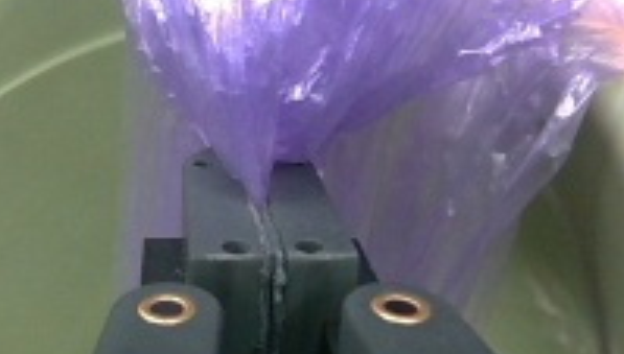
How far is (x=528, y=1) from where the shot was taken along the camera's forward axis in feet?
0.36

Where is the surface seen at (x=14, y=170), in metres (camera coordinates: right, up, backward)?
(-0.099, 0.002, -0.214)

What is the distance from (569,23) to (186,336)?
0.259 feet

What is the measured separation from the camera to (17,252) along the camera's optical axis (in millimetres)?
223

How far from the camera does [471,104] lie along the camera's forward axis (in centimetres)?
11.2

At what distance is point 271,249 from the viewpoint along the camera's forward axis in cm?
8.5

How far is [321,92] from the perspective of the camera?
0.10m

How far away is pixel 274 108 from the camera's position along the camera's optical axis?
0.10 m

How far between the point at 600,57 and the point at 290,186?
5.2 cm

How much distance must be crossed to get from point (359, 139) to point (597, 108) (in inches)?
1.42

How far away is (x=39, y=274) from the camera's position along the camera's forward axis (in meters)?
0.23

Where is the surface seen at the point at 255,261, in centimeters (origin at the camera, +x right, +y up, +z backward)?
(-0.7, -1.0, -8.2)

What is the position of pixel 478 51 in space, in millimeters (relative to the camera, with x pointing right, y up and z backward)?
(24, 19, -110)

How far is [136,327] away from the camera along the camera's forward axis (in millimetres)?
67

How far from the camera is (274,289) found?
8.3 cm

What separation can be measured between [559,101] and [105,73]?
0.15m
